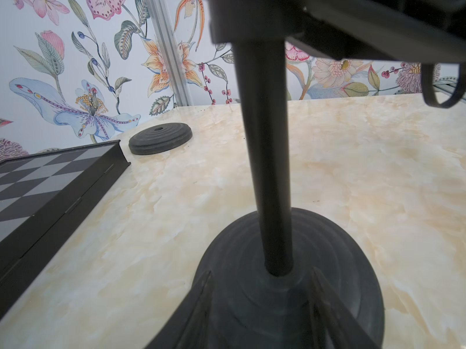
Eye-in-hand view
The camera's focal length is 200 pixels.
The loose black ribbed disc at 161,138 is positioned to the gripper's left.
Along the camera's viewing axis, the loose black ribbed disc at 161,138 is thirty-four centimetres out.
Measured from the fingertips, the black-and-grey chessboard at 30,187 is twenty-six centimetres away.
